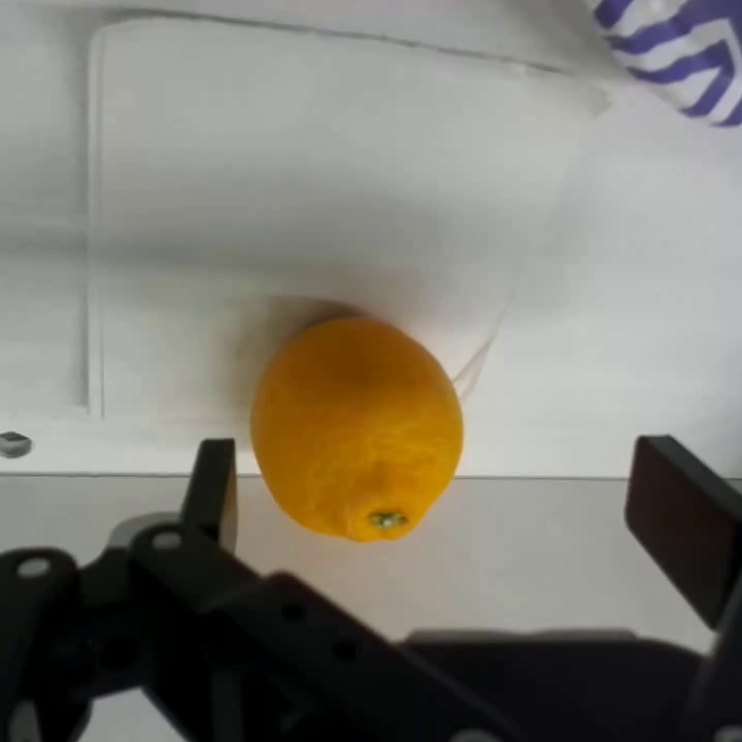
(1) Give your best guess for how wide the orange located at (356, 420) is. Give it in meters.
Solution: Probably around 0.059 meters.
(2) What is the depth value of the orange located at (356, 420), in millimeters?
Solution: 190 millimeters from the camera.
